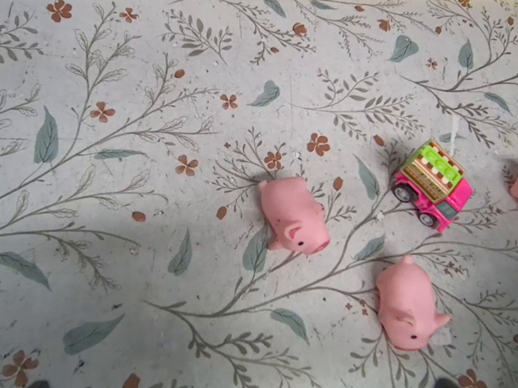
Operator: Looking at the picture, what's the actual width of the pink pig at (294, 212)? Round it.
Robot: Roughly 3 cm
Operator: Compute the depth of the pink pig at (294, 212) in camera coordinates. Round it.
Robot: Roughly 21 cm
